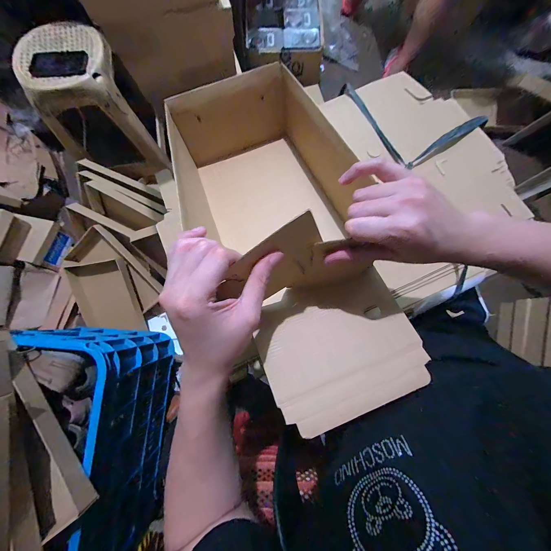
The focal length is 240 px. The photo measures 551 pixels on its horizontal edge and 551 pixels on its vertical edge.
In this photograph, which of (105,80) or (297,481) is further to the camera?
(105,80)

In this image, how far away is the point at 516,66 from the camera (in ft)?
4.068

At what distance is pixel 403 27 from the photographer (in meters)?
1.313

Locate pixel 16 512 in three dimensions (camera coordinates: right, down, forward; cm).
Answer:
(-36.0, 33.1, 32.7)

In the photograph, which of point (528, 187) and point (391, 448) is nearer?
point (391, 448)

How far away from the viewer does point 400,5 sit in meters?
1.273

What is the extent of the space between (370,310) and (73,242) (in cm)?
113.6

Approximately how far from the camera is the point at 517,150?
1160mm

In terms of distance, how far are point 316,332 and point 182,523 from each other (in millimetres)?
264

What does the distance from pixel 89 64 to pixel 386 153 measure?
89.2 centimetres

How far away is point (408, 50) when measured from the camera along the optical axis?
1020 millimetres

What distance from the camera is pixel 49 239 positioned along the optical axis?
35.32 inches

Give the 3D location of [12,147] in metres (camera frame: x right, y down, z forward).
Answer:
(-1.134, -0.552, 1.012)

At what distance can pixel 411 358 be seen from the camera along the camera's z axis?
29.3 centimetres

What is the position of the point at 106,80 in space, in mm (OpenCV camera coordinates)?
(-514, -593, 713)

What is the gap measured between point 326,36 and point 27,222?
61.18 inches

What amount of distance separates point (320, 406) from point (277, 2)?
155.2 cm

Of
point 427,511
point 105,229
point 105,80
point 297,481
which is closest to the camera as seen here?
point 427,511

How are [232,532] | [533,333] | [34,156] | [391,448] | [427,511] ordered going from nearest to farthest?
[427,511] < [391,448] < [232,532] < [533,333] < [34,156]

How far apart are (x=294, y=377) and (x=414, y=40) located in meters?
1.410

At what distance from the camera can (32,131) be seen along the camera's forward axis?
1.011m

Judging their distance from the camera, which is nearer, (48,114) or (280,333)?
(280,333)

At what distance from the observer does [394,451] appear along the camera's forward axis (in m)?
0.217
